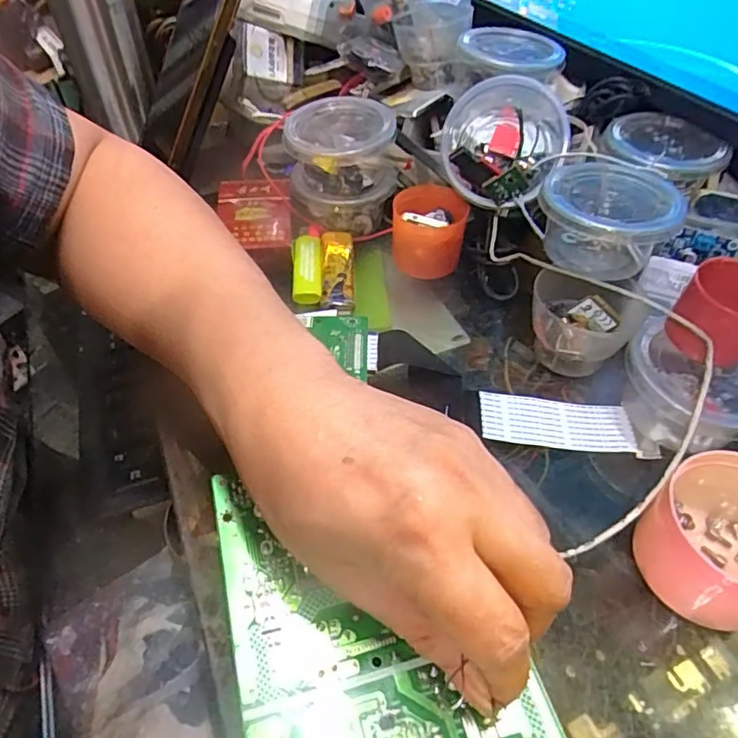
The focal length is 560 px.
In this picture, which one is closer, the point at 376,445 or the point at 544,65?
the point at 376,445

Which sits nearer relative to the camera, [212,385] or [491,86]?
[212,385]

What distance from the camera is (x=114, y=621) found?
362mm

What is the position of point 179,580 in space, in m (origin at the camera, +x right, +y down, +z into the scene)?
(-0.129, 0.145, 0.381)

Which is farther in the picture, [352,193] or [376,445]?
[352,193]

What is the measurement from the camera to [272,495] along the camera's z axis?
20.7cm

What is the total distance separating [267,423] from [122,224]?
157 millimetres

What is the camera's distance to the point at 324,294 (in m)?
0.38

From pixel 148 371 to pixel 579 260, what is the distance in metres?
0.35

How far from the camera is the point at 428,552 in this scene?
0.17 m

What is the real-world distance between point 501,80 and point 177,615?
41.5cm

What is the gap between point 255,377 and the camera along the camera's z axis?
0.23m

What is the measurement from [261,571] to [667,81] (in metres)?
0.39

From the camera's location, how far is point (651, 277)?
0.34 m

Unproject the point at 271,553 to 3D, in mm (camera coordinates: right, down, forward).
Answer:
(-42, 80, 241)

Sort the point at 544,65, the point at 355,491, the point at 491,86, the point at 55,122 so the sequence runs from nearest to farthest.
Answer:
the point at 355,491 → the point at 55,122 → the point at 491,86 → the point at 544,65

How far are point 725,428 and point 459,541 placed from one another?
181 mm

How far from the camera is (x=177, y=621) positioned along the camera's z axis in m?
0.36

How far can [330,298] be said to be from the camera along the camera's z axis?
377mm

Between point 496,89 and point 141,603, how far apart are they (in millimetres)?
419

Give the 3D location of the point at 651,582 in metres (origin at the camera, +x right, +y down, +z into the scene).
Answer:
(0.130, 0.098, 0.257)

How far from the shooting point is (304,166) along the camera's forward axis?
0.41 meters

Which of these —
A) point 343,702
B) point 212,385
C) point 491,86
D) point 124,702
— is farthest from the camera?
point 491,86
